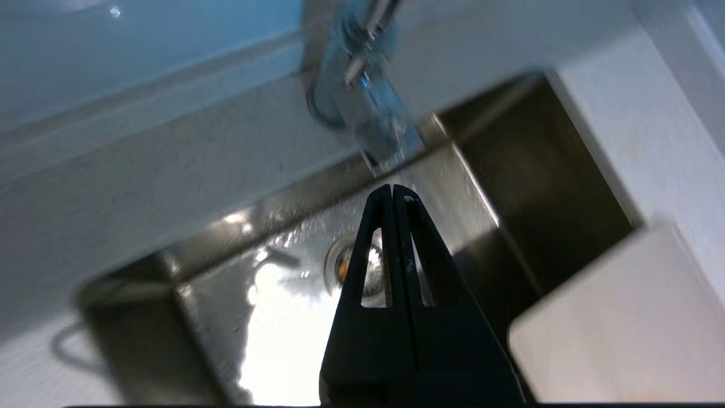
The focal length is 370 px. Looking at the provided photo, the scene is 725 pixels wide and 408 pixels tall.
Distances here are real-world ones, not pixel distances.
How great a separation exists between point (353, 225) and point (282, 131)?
0.240 m

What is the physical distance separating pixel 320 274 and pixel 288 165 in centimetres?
23.8

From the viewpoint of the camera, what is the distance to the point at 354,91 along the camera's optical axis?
0.953 ft

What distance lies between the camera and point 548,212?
0.520 metres

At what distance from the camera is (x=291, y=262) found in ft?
1.792

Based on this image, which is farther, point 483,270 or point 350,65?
point 483,270

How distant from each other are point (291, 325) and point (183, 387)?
0.507ft

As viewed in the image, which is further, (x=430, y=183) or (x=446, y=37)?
(x=430, y=183)

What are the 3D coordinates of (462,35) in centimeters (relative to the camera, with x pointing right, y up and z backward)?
(11.9, 20.9, -44.2)

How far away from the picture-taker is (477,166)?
62.0cm

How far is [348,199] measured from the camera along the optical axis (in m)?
0.583

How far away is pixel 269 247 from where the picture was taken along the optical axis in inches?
21.53

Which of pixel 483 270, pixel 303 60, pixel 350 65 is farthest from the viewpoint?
pixel 483 270

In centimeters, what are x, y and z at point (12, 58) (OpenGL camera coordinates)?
(-27.8, 11.9, -28.8)

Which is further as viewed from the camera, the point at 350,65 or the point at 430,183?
the point at 430,183

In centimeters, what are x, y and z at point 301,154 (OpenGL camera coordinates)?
(-6.1, 5.3, -36.2)

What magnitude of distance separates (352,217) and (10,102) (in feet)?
1.324

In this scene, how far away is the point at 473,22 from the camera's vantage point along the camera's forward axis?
45.3 centimetres

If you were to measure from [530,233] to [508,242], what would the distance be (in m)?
0.048

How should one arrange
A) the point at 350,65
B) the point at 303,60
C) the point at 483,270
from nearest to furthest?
the point at 350,65, the point at 303,60, the point at 483,270

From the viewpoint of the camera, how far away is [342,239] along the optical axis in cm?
56.7

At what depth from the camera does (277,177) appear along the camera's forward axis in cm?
35.1

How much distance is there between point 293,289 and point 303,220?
0.103 m
